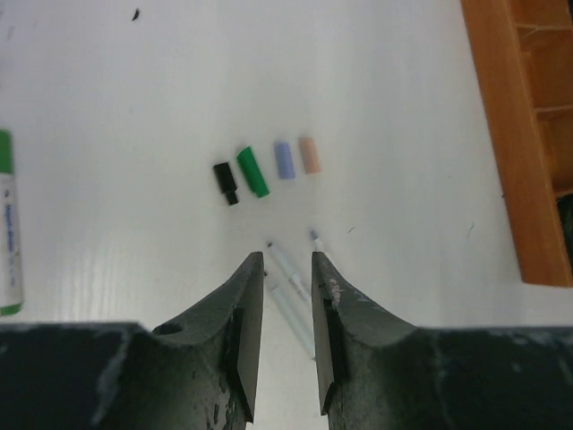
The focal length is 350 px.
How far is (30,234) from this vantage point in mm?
235

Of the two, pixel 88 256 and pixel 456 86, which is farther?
pixel 456 86

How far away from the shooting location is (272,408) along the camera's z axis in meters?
0.28

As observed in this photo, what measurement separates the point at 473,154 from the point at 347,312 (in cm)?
34.4

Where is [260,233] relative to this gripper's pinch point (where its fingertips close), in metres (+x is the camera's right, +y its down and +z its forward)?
(-0.023, -0.004, 0.136)

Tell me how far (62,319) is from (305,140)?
0.23m

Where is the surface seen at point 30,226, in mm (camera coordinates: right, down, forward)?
(-178, 8, 235)

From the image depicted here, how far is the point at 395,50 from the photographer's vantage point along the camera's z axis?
346 millimetres

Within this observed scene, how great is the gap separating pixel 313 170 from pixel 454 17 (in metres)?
0.25

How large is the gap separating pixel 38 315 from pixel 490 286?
0.40 meters

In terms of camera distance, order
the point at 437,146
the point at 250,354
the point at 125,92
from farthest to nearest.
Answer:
the point at 437,146, the point at 125,92, the point at 250,354

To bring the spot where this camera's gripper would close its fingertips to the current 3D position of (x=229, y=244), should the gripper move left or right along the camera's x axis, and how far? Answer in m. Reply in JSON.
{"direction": "left", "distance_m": 0.047}

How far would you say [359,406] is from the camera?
61 mm

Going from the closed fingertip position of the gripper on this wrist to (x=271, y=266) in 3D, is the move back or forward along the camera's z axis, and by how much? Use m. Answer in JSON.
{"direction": "forward", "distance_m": 0.136}

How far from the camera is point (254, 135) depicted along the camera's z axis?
29.1 cm

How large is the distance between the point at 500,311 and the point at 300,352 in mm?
222

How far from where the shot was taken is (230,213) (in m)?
0.28

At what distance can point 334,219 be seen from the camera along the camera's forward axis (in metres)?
0.31

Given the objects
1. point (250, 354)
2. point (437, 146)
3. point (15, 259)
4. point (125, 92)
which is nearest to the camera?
point (250, 354)

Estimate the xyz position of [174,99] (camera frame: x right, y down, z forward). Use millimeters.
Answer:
(-93, -90, 273)

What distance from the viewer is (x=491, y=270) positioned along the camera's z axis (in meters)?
0.36

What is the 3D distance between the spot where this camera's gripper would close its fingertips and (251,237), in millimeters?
137

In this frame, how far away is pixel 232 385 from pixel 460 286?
33.0 centimetres

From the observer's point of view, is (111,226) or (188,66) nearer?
(111,226)

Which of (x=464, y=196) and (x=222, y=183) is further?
(x=464, y=196)

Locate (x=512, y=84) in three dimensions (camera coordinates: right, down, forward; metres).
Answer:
(0.218, -0.128, 0.342)

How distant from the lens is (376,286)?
31.4 cm
